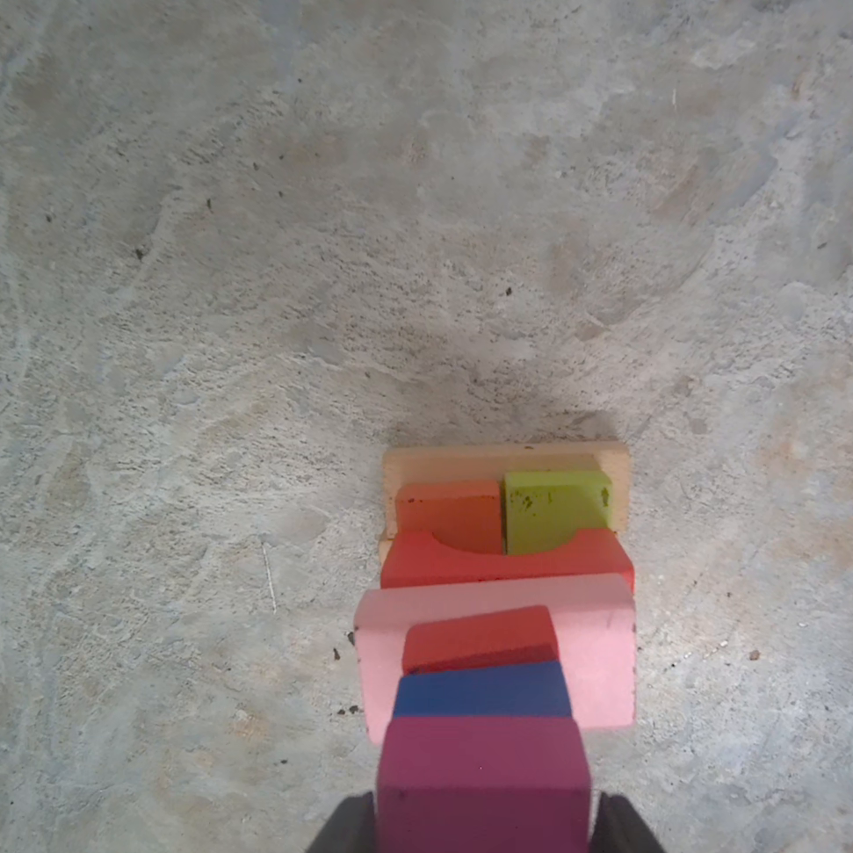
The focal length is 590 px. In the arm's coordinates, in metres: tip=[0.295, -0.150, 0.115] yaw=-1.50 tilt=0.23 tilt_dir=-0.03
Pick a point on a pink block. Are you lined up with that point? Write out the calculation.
Pink block: at (482, 784)
Where the gripper would land: (485, 827)
Gap right in the picture ≈ -0.001 m
Gap up in the picture ≈ 0.018 m
Picture right, in the arm's axes = (cos(yaw), sin(yaw)) = (cos(-1.50), sin(-1.50)) = (0.071, -0.997)
Picture up, in the arm's axes = (-sin(yaw), cos(yaw)) = (0.997, 0.071)
Move = gap right × picture right + gap up × picture up = -0.001 × (0.071, -0.997) + 0.018 × (0.997, 0.071) = (0.018, 0.002) m
Goal = tip + move = (0.295, -0.150) + (0.018, 0.002) = (0.313, -0.148) m
Distance to move = √(0.018² + 0.002²) = 0.018 m
Lined up (within 0.02 m)? 0.018 < 0.02, so yes
